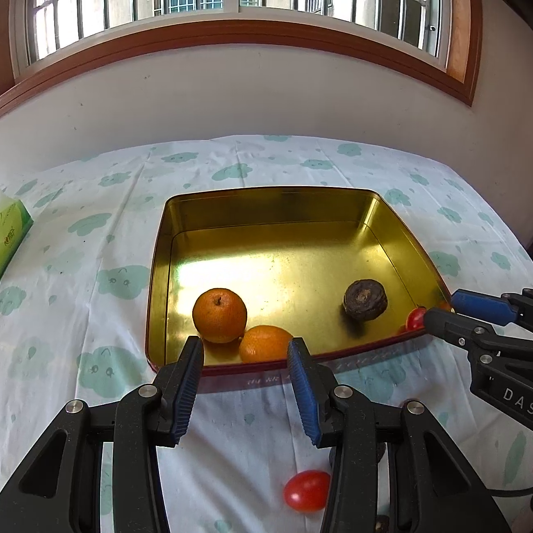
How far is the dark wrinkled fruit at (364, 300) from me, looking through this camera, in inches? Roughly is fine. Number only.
7
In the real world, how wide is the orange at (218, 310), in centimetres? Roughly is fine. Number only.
4
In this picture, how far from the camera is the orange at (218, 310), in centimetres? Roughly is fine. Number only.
18
